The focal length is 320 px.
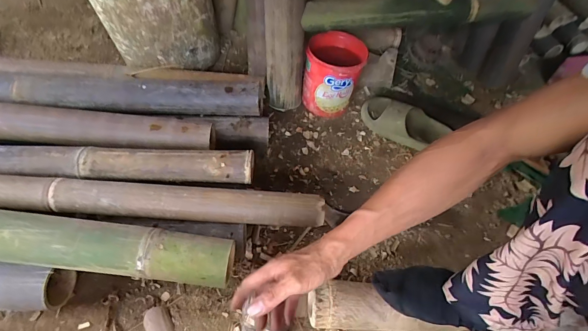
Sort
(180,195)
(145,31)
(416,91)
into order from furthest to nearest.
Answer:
(416,91)
(145,31)
(180,195)

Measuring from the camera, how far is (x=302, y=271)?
1.244 feet

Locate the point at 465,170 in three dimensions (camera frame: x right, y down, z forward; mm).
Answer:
(202, 6, 384)

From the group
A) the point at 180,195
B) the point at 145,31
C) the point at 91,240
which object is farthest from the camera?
the point at 145,31

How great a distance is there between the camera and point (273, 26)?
2.190 feet

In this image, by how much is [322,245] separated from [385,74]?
0.619 meters

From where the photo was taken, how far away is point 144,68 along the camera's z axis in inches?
32.15

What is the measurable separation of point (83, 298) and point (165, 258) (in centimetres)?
21.1

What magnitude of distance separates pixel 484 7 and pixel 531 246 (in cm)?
70.0

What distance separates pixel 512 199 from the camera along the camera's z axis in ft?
2.366

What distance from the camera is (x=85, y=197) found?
53.6cm

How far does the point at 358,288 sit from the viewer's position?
53.0cm

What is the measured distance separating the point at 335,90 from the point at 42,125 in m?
0.599

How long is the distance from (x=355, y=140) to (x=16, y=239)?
666mm

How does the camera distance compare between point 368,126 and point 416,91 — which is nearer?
point 368,126

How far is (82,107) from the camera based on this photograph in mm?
668

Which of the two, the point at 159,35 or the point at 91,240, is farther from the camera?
the point at 159,35

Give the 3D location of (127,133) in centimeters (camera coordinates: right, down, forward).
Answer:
(-32.1, -6.1, 62.7)

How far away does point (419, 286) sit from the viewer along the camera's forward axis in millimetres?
522

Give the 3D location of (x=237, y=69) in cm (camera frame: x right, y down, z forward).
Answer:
(-15.7, -26.9, 91.0)

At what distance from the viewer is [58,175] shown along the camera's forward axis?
0.565 meters

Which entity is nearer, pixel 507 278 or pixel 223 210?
pixel 507 278

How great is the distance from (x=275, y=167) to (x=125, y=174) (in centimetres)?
30.7
